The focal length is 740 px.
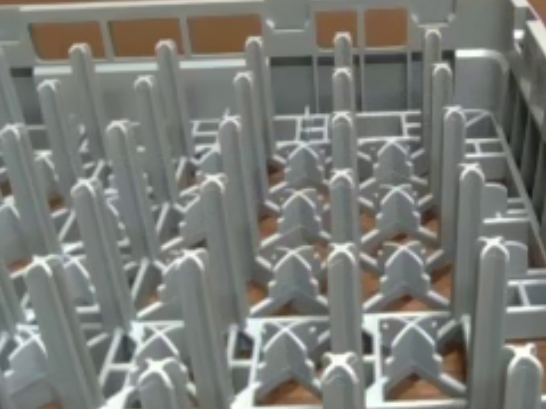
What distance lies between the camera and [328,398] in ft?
0.718

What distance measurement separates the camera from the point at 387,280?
0.349m

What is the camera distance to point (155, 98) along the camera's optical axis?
45.2 centimetres

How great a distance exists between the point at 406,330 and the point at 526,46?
0.615 feet

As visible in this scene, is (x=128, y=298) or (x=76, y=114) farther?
(x=76, y=114)

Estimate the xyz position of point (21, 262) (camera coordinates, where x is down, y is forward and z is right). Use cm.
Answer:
(2.9, 40.1, -12.8)

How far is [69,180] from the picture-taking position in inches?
17.39

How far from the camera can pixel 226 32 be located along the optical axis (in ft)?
1.725

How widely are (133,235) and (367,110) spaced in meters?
0.189

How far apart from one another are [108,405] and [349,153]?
18.6 centimetres

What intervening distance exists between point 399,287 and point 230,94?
0.205 m

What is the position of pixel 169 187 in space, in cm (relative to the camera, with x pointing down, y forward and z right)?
(-1.0, 44.0, -5.8)

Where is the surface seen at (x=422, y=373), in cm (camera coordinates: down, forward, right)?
(7.0, 30.7, 6.3)

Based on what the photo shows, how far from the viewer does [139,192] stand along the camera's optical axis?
15.16 inches

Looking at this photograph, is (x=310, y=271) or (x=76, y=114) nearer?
(x=310, y=271)

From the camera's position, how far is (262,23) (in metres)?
0.484

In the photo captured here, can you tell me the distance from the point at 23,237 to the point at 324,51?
0.712 feet

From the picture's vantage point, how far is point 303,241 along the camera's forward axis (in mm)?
385

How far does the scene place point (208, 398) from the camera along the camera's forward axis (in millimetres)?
291

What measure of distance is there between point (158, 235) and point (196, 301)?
5.66 inches
